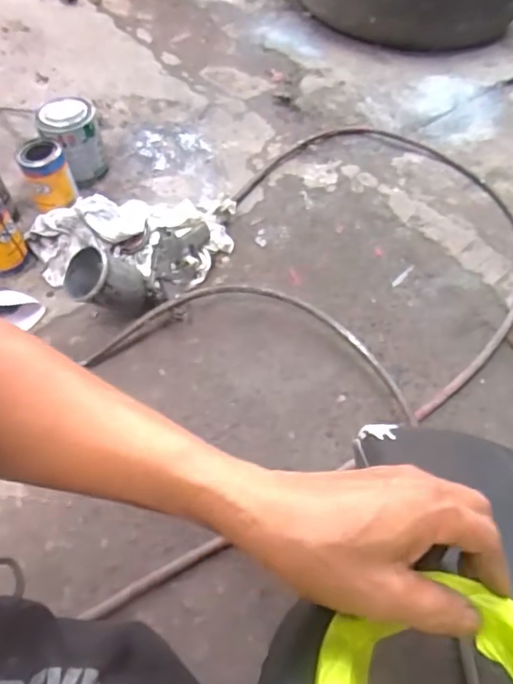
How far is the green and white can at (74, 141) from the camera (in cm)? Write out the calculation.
Edge pixels: (47, 101), (103, 176)
True size ≈ 17.2 cm
Size in the image = sqrt((103 - 47)^2 + (176 - 101)^2) = 94 px
Focal length ≈ 560 px
Distance from the camera = focal length * true size / size in the image = 560 * 17.2 / 94 = 102.5 cm
